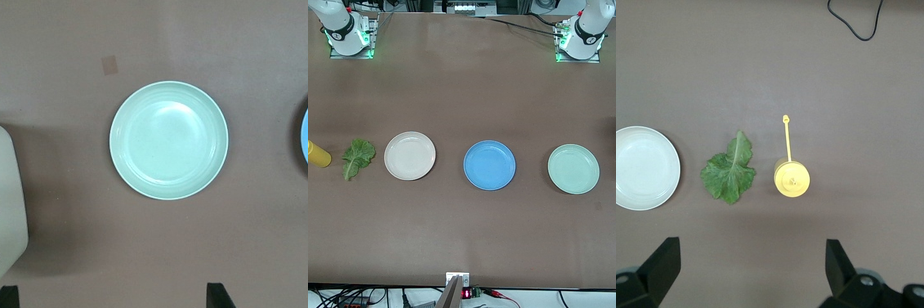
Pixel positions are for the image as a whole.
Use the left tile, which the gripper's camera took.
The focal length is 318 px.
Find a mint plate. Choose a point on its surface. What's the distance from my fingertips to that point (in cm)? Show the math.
Where the fingertips would meet: pixel (115, 291), depth ≈ 16.4 cm
Mint plate: pixel (168, 140), depth ≈ 54.8 cm
Forward = object depth - fingertip depth = 54.8 - 16.4 = 38.4 cm
Right of the fingertips ≈ 6.9 cm
Down from the fingertips ≈ -11.6 cm
Straight-line distance = sqrt(forward^2 + right^2 + down^2) = sqrt(38.4^2 + 6.9^2 + (-11.6)^2) = 40.7 cm
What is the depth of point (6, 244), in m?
0.465
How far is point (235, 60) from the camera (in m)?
0.536
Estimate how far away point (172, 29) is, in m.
0.529
